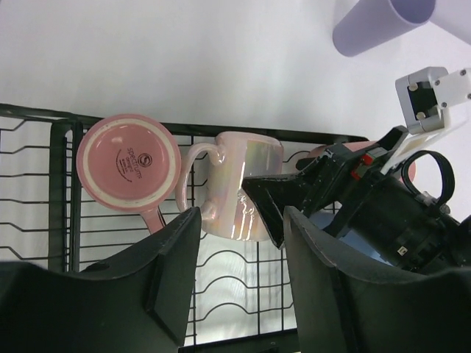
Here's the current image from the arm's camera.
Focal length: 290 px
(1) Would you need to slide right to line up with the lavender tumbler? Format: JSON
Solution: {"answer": true}
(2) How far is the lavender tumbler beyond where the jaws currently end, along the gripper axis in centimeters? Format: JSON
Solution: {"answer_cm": 34.7}
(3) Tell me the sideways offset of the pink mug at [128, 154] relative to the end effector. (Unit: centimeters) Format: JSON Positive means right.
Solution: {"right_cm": -9.8}
